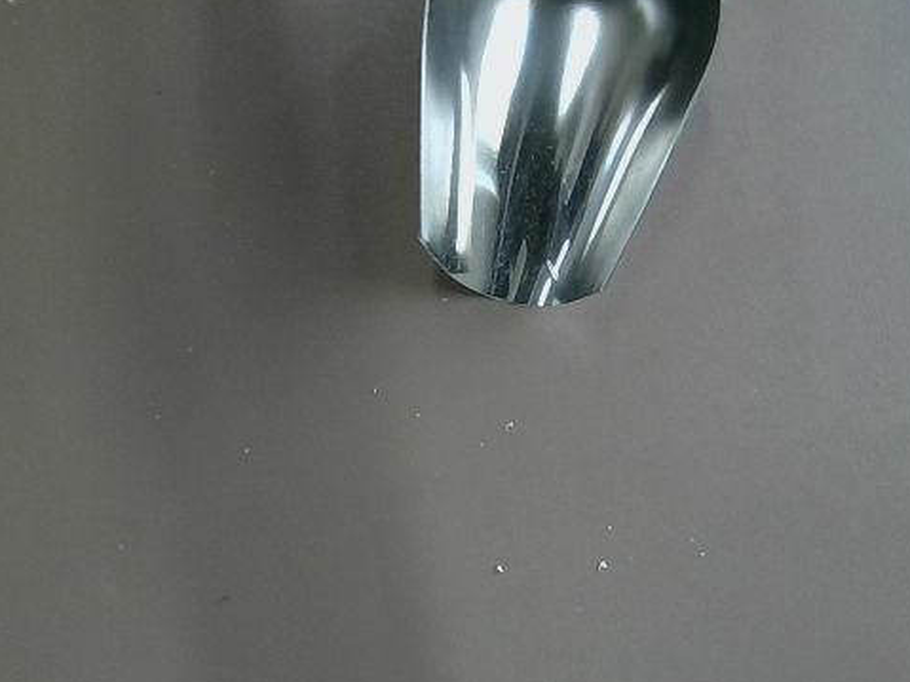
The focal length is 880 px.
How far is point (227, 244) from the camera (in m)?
0.335
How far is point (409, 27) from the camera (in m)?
0.330
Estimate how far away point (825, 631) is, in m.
0.338
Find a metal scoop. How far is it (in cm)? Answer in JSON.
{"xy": [572, 27], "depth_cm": 30.5}
